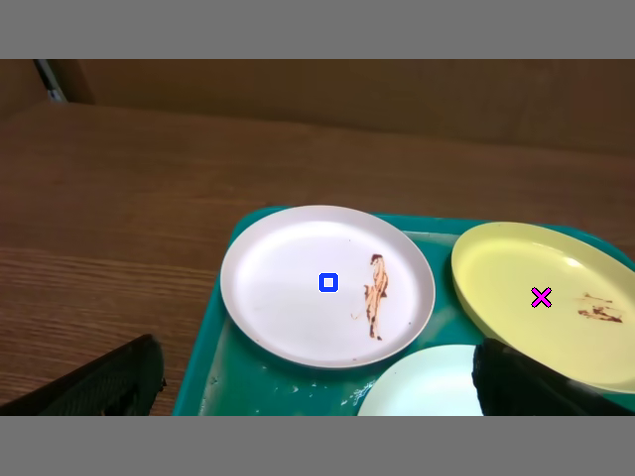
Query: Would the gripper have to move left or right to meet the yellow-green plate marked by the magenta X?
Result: right
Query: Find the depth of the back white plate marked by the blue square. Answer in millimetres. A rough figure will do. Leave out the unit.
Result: 295
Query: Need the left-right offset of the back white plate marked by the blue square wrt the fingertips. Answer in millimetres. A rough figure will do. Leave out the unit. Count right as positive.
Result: 9
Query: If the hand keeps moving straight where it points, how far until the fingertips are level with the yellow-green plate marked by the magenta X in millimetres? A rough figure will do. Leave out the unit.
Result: 175
